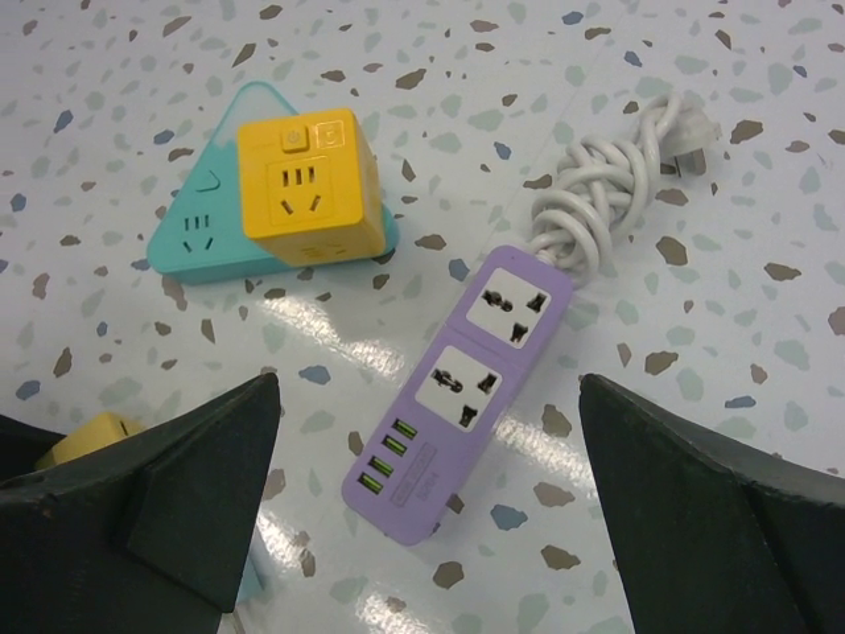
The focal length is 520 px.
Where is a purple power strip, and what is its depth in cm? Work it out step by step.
Position in the image: (424, 449)
Opposite edges: (376, 525), (542, 262)
Span in pixels = sqrt((542 - 376)^2 + (525 - 262)^2) = 311 px
Real span ≈ 15.5 cm
Depth = focal length * real span / span in pixels = 520 * 15.5 / 311 = 25.9 cm
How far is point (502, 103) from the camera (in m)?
0.358
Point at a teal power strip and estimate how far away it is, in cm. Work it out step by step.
Position in the image: (201, 245)
Opposite edges: (220, 281), (223, 117)
Span in pixels = sqrt((223 - 220)^2 + (281 - 117)^2) = 164 px
Real span ≈ 10.1 cm
Depth = focal length * real span / span in pixels = 520 * 10.1 / 164 = 32.0 cm
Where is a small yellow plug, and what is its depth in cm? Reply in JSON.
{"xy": [107, 428], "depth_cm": 26.7}
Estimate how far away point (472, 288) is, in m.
0.274
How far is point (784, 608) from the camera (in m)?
0.066
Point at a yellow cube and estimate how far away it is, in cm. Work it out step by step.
Position in the image: (309, 172)
Opposite edges: (298, 114), (319, 264)
Span in pixels = sqrt((319 - 298)^2 + (264 - 114)^2) = 151 px
Real span ≈ 7.7 cm
Depth = focal length * real span / span in pixels = 520 * 7.7 / 151 = 26.5 cm
